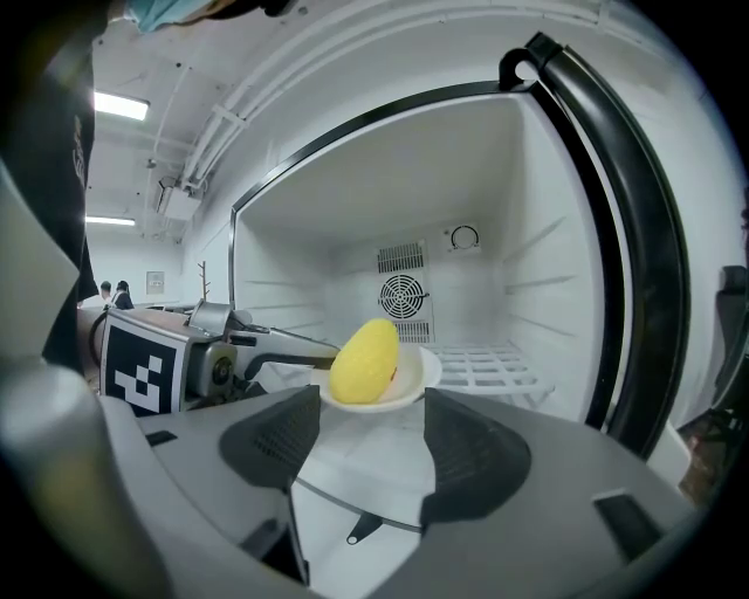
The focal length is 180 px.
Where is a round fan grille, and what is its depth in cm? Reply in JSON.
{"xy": [403, 295], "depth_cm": 31.7}
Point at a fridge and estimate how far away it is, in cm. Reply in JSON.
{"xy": [468, 176], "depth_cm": 16.9}
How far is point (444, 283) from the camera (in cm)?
28.9
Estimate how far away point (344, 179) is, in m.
0.184
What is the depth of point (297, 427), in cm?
8.0
